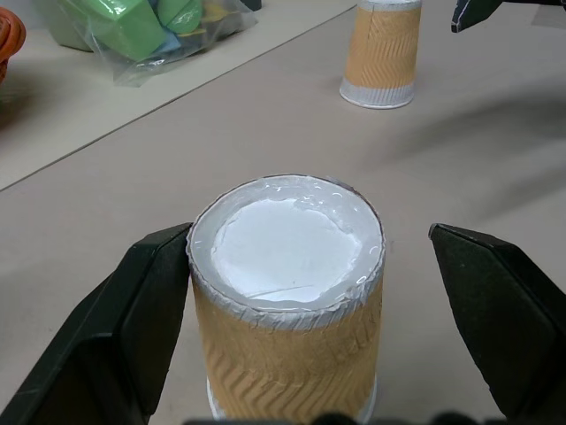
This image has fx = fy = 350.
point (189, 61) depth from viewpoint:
41.3 centimetres
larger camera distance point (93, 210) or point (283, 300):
point (93, 210)
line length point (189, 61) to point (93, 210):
26.3 centimetres
